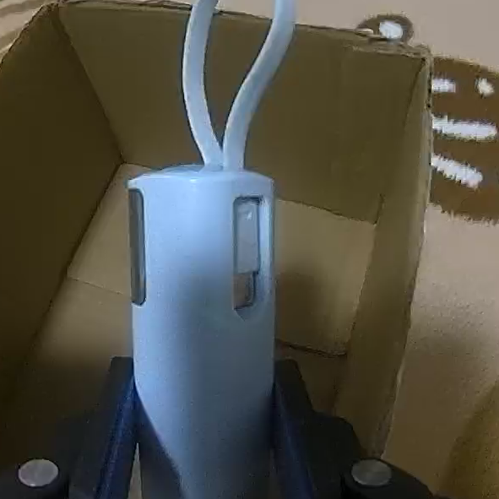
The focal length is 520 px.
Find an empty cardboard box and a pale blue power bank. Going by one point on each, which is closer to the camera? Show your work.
Empty cardboard box: pixel (2, 220), depth ≈ 19.1 cm
Pale blue power bank: pixel (203, 355), depth ≈ 9.7 cm
Depths: 9.7 < 19.1
Closer to the camera: pale blue power bank
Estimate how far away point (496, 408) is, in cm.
18.7
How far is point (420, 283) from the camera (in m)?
0.22
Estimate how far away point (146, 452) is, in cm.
10.3
